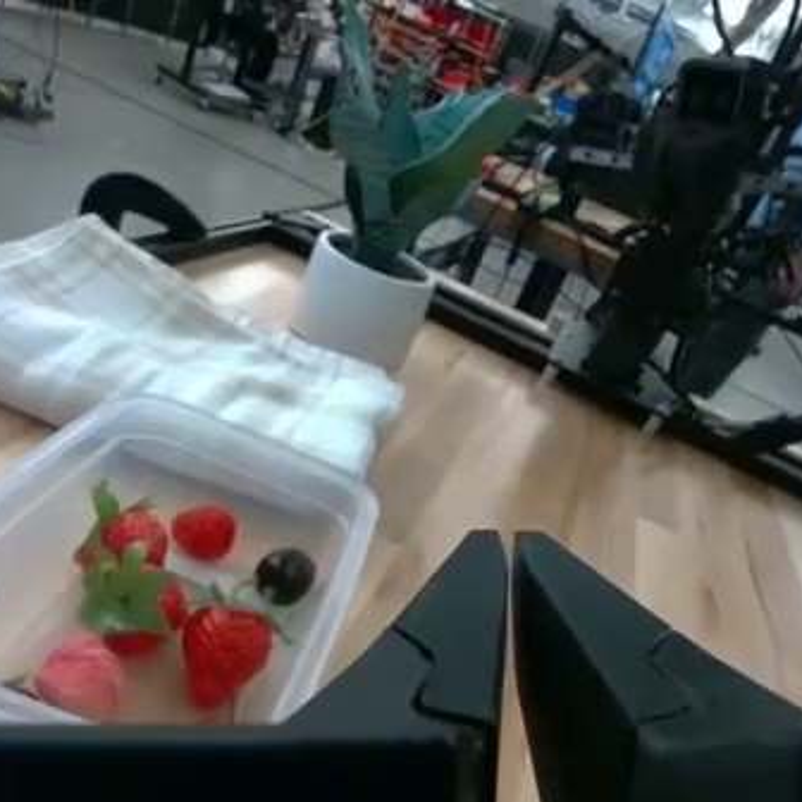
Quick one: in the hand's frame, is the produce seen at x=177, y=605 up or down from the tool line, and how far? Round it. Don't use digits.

ten centimetres down

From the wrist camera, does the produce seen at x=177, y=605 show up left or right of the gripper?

left

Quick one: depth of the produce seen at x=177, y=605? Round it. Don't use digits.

twenty-eight centimetres

